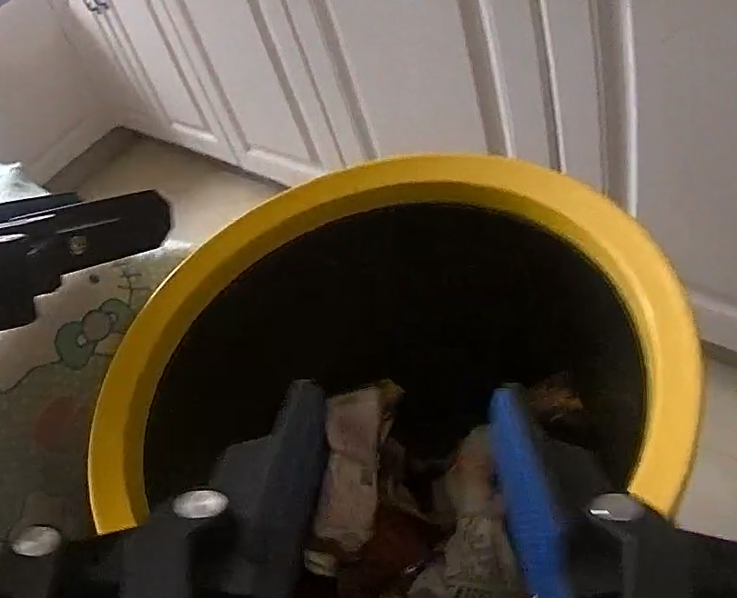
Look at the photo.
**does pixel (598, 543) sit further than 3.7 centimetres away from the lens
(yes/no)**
yes

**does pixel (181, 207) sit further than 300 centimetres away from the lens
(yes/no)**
no

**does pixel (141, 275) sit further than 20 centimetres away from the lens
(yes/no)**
yes

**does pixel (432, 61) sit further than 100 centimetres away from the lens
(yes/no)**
no

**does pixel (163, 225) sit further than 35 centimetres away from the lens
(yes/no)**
no

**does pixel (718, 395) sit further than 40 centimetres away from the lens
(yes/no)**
yes

